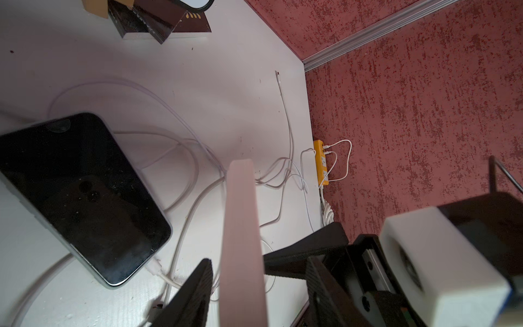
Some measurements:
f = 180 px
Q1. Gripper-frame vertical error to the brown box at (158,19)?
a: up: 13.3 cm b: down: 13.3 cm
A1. a

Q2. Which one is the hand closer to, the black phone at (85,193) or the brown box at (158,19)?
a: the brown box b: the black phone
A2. b

